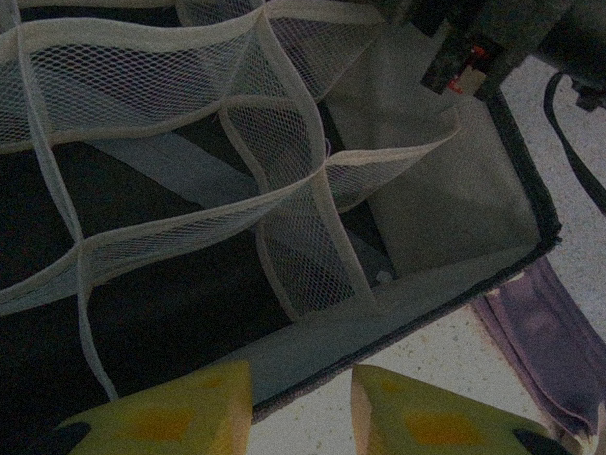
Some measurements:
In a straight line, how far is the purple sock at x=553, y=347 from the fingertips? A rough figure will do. Approx. 10 inches
